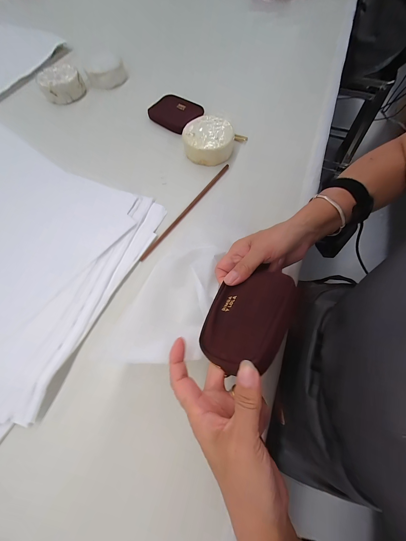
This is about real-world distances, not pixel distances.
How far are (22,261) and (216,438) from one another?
383mm

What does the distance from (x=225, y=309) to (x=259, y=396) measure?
8.8 cm

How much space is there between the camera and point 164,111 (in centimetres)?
46.3

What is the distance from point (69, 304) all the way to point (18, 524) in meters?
0.247

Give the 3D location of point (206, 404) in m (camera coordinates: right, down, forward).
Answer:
(0.003, 0.116, 0.185)

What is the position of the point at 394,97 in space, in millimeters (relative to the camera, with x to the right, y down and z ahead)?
(851, -768, 949)

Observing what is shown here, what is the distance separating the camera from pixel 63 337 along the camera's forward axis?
0.283 meters

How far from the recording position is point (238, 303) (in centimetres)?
23.0

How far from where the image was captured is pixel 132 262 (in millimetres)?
333

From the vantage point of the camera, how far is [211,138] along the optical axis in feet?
1.300

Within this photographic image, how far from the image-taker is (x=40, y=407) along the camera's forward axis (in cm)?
25.2

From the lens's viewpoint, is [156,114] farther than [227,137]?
Yes

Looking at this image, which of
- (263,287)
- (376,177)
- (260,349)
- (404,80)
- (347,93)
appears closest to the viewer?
(260,349)

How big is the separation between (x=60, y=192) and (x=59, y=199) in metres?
0.017

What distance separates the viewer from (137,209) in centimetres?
36.4

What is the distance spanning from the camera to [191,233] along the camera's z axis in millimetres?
338

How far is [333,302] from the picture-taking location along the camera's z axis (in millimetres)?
355

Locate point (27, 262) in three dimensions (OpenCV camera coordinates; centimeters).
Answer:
(-28.5, -1.3, 34.7)

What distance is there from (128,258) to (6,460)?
290 mm

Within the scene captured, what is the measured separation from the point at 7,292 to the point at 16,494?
0.835 ft

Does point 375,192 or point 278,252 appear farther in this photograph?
point 375,192

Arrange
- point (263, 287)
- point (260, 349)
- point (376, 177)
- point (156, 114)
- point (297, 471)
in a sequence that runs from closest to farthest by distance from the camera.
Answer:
point (260, 349) < point (263, 287) < point (376, 177) < point (297, 471) < point (156, 114)

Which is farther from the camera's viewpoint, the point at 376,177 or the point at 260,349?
the point at 376,177
